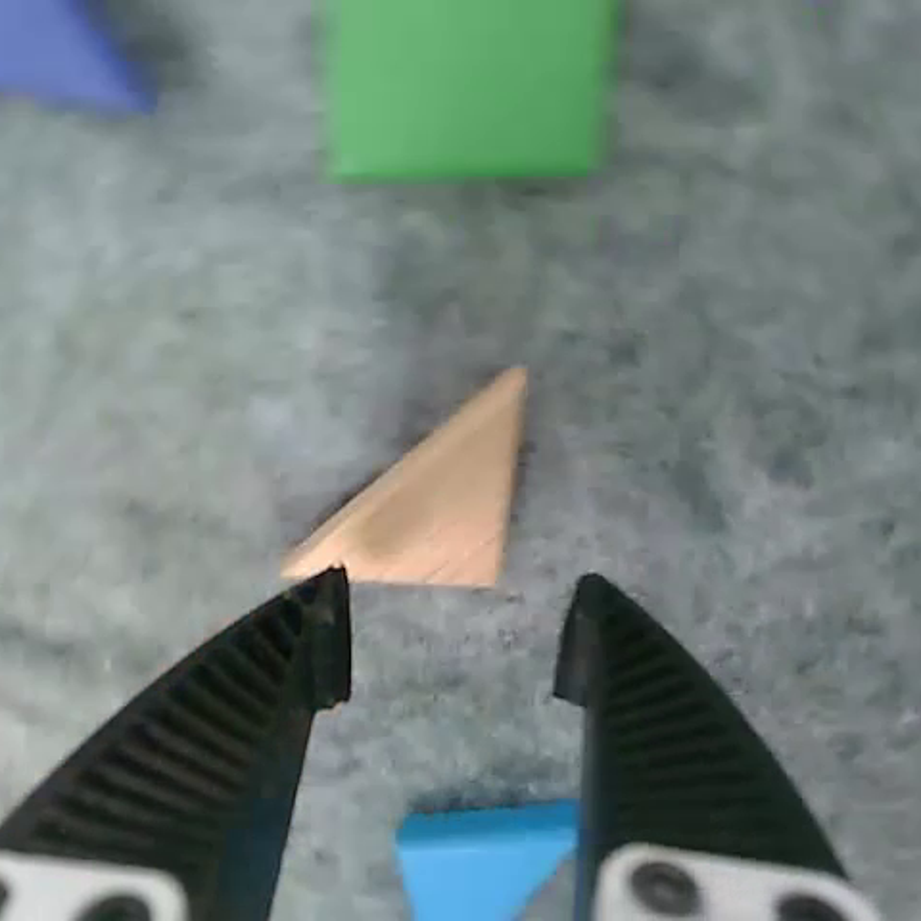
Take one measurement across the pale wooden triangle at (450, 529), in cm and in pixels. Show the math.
Physical size ~ 2.4 cm
Opposite edges: (395, 463), (495, 582)
Apparent size = sqrt((495 - 395)**2 + (582 - 463)**2) = 155 px
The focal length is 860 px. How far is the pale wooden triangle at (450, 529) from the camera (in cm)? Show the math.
Depth = focal length * physical size / apparent size = 860 * 2.4 / 155 = 13.3 cm
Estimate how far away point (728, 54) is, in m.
0.11
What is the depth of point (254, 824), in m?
0.09
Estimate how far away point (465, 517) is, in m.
0.13
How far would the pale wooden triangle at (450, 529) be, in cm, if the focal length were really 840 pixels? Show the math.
Depth = focal length * physical size / apparent size = 840 * 2.4 / 155 = 13.0 cm
